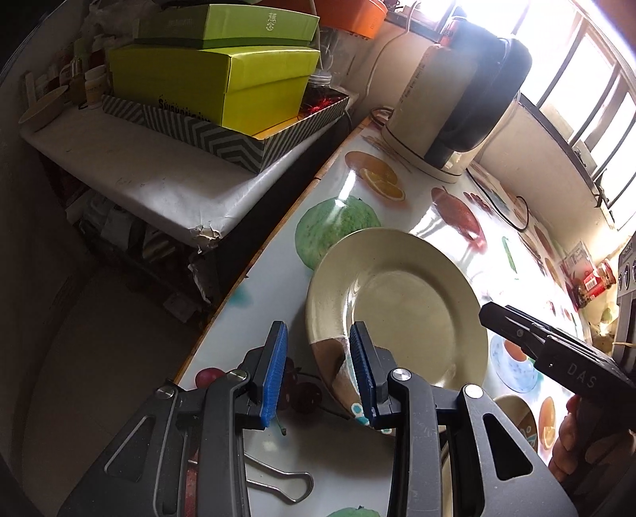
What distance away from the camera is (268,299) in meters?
0.145

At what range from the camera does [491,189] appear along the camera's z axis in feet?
1.245

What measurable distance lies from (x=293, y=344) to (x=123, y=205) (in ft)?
0.609

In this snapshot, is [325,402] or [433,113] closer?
[325,402]

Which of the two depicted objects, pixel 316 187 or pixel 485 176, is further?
pixel 485 176

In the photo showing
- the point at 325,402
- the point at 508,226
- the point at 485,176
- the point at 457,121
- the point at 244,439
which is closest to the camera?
the point at 244,439

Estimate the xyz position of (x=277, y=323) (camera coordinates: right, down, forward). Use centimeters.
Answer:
(-1.9, 2.8, 11.7)

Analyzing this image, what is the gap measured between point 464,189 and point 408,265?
0.811 ft

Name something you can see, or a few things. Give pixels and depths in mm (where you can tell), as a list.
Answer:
- metal binder clip (278, 481)
- beige plate (402, 305): 160 mm

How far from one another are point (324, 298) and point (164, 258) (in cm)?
37.3

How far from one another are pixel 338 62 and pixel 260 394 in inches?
19.70

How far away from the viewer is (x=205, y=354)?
118 mm

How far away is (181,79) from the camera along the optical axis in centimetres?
14.8

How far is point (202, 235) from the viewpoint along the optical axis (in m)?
0.157

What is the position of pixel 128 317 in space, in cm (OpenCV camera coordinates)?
(-62.4, 16.9, 62.0)

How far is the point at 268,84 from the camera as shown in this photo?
7.21 inches

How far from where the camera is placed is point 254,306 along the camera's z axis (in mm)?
141

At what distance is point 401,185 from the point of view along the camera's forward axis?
10.00 inches
